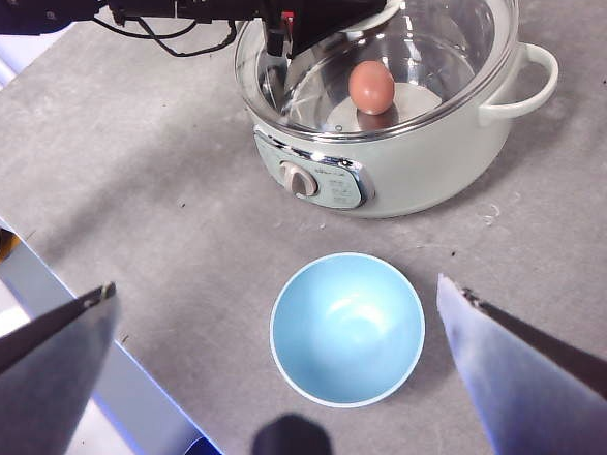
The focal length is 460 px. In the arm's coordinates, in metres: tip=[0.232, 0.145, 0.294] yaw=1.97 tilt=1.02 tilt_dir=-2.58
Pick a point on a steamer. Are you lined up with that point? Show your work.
Steamer: pixel (401, 181)
Going straight down, the gripper lands at: (371, 452)
Gap right in the picture ~ 0.051 m
Gap up in the picture ~ 0.183 m
Picture right, in the arm's axes = (cos(yaw), sin(yaw)) = (cos(1.97), sin(1.97)) = (-0.389, 0.921)
Picture up, in the arm's axes = (-sin(yaw), cos(yaw)) = (-0.921, -0.389)
Move = gap right * picture right + gap up * picture up = 0.051 * (-0.389, 0.921) + 0.183 * (-0.921, -0.389) = (-0.188, -0.024) m
Target = tip + move = (0.232, 0.145) + (-0.188, -0.024) = (0.044, 0.121) m
Length of the move = sqrt((-0.188)**2 + (-0.024)**2) = 0.190 m
Lined up (within 0.02 m)? 0.190 >= 0.02, so no
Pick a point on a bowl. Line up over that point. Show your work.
Bowl: pixel (348, 328)
Going straight down, the gripper lands at: (371, 452)
Gap right in the picture ~ -0.008 m
Gap up in the picture ~ 0.094 m
Picture right, in the arm's axes = (cos(yaw), sin(yaw)) = (cos(1.97), sin(1.97)) = (-0.389, 0.921)
Picture up, in the arm's axes = (-sin(yaw), cos(yaw)) = (-0.921, -0.389)
Move = gap right * picture right + gap up * picture up = -0.008 * (-0.389, 0.921) + 0.094 * (-0.921, -0.389) = (-0.083, -0.044) m
Target = tip + move = (0.232, 0.145) + (-0.083, -0.044) = (0.149, 0.101) m
Length of the move = sqrt((-0.083)**2 + (-0.044)**2) = 0.094 m
Already lined up (within 0.02 m)? 0.094 >= 0.02, so no
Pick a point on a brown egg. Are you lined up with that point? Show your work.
Brown egg: pixel (372, 87)
Going straight down, the gripper lands at: (371, 452)
Gap right in the picture ~ 0.040 m
Gap up in the picture ~ 0.287 m
Picture right, in the arm's axes = (cos(yaw), sin(yaw)) = (cos(1.97), sin(1.97)) = (-0.389, 0.921)
Picture up, in the arm's axes = (-sin(yaw), cos(yaw)) = (-0.921, -0.389)
Move = gap right * picture right + gap up * picture up = 0.040 * (-0.389, 0.921) + 0.287 * (-0.921, -0.389) = (-0.280, -0.075) m
Target = tip + move = (0.232, 0.145) + (-0.280, -0.075) = (-0.048, 0.070) m
Length of the move = sqrt((-0.280)**2 + (-0.075)**2) = 0.290 m
Lined up (within 0.02 m)? 0.290 >= 0.02, so no
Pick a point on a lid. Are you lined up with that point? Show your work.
Lid: pixel (441, 32)
Going straight down, the gripper lands at: (371, 452)
Gap right in the picture ~ 0.111 m
Gap up in the picture ~ 0.345 m
Picture right, in the arm's axes = (cos(yaw), sin(yaw)) = (cos(1.97), sin(1.97)) = (-0.389, 0.921)
Picture up, in the arm's axes = (-sin(yaw), cos(yaw)) = (-0.921, -0.389)
Move = gap right * picture right + gap up * picture up = 0.111 * (-0.389, 0.921) + 0.345 * (-0.921, -0.389) = (-0.361, -0.032) m
Target = tip + move = (0.232, 0.145) + (-0.361, -0.032) = (-0.129, 0.113) m
Length of the move = sqrt((-0.361)**2 + (-0.032)**2) = 0.362 m
Lined up (within 0.02 m)? 0.362 >= 0.02, so no
